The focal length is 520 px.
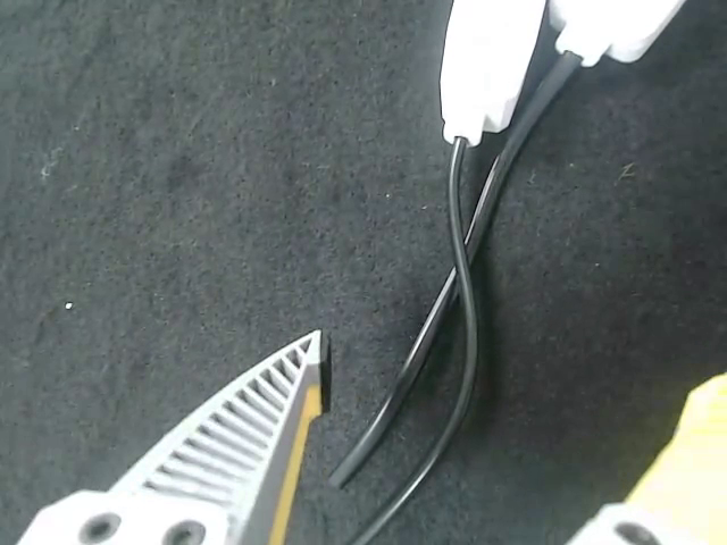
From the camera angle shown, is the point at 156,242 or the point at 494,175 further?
the point at 156,242

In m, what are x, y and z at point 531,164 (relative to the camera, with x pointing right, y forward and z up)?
(0.051, 0.147, 0.029)

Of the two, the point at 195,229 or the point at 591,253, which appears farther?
the point at 195,229

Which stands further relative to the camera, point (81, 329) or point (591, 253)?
point (81, 329)

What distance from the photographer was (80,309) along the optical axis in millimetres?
180

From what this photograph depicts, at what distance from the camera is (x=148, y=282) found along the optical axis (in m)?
0.175

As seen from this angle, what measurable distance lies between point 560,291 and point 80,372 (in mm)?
156

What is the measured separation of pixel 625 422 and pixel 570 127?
0.262 feet

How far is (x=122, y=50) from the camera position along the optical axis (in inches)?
7.51

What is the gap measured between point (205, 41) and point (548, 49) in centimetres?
11.4

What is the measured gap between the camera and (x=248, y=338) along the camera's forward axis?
0.162 m

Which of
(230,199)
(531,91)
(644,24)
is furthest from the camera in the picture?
(230,199)

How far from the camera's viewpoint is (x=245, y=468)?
0.282 ft

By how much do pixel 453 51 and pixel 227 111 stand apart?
0.081 meters

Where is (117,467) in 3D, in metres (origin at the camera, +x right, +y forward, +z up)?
(-0.076, 0.168, -0.065)

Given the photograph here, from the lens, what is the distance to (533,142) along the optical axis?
147 mm

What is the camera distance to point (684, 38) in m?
0.140

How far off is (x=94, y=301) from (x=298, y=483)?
93mm

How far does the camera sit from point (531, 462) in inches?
5.37

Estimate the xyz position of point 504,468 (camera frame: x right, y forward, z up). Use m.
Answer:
(0.041, 0.138, -0.054)

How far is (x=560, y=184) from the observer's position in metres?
0.144

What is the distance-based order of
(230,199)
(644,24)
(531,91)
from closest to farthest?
(644,24), (531,91), (230,199)

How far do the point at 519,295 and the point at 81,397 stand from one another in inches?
5.75
